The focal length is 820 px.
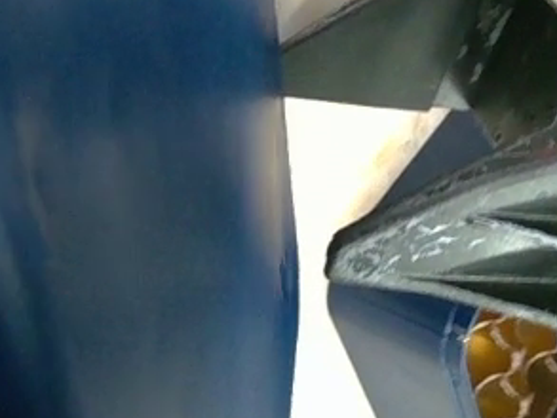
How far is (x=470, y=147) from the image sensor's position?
13.30 inches

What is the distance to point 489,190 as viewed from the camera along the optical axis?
0.600 feet

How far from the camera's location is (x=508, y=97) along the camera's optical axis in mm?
259

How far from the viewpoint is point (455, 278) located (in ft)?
0.659

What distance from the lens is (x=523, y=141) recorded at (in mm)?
183

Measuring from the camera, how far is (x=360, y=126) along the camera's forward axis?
301mm

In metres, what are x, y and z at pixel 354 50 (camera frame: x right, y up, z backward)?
(0.024, 0.049, -0.251)

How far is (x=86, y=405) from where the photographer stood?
0.092 metres

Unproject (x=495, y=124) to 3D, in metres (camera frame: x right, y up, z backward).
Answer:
(0.072, 0.028, -0.266)

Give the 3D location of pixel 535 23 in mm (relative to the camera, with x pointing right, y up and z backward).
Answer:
(80, 58, -247)

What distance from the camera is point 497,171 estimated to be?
0.597 ft

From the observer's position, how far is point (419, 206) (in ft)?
0.609
